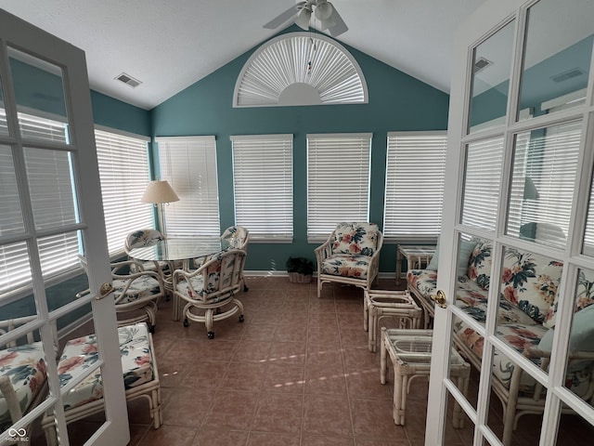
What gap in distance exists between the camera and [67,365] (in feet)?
4.15

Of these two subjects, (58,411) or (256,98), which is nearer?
(58,411)

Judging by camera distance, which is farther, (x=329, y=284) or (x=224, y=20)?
(x=329, y=284)

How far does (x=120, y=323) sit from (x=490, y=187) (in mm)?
3251

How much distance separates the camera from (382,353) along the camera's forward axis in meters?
2.01

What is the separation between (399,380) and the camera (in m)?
1.68

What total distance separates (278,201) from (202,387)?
8.97ft

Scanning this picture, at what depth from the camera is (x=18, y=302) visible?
3.35 feet

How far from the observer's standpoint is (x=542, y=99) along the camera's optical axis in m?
0.80

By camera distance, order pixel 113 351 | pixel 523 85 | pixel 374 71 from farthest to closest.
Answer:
pixel 374 71 → pixel 113 351 → pixel 523 85

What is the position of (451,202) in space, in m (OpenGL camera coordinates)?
(0.65, 0.09, -1.19)

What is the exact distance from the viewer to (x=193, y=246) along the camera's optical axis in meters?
3.44

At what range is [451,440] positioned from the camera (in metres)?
1.25

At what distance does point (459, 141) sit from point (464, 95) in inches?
6.9

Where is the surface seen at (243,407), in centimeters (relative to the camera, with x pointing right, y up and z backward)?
(-36, -123, -190)

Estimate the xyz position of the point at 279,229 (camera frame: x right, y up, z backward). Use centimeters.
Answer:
(-26, -11, -437)

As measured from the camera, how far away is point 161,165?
4336 mm

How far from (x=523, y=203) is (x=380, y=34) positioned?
3165 millimetres

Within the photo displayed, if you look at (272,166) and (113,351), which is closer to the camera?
(113,351)

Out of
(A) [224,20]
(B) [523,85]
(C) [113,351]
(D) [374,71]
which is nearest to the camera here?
(B) [523,85]

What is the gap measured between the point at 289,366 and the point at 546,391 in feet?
6.07

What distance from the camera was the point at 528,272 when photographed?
885 mm

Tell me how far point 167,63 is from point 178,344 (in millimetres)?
3101
